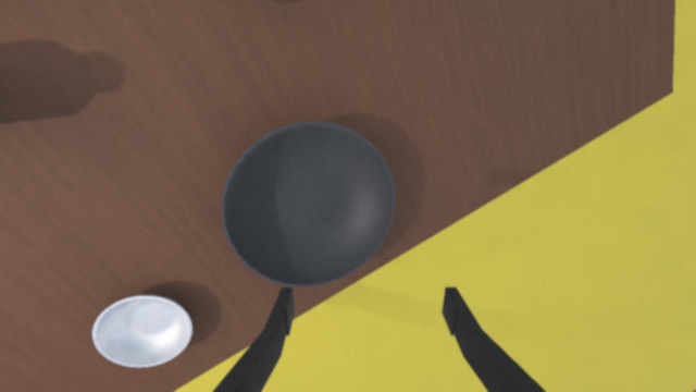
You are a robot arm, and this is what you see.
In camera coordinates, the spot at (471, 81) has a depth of 38.5 centimetres.
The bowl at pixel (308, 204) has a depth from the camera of 36.7 centimetres.
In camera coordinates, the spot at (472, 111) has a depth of 39.9 centimetres.
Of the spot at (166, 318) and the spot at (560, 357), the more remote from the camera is the spot at (560, 357).
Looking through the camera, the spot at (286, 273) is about 35.1 centimetres away.
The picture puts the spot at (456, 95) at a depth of 38.5 centimetres.
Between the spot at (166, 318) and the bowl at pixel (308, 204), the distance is 22.3 centimetres.
